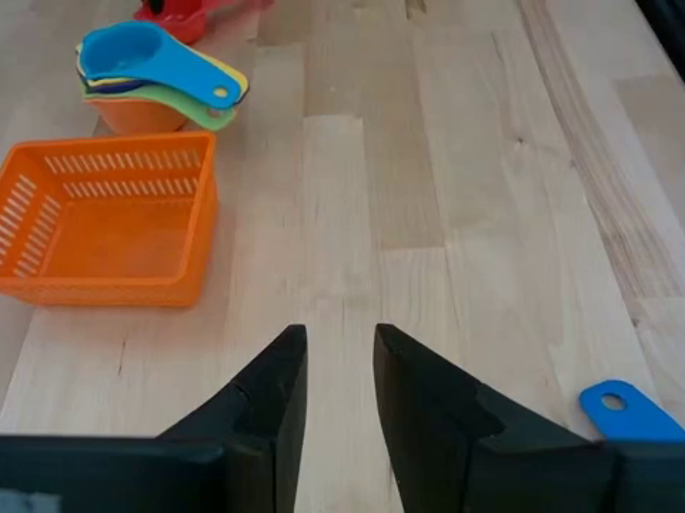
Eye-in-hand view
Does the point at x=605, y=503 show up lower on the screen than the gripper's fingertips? Yes.
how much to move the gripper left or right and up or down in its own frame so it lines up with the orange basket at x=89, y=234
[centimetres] Left 16.6 centimetres; down 4.4 centimetres.
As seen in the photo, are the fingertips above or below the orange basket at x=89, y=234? Below.
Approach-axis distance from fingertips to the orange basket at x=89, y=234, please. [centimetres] 23.6 centimetres.
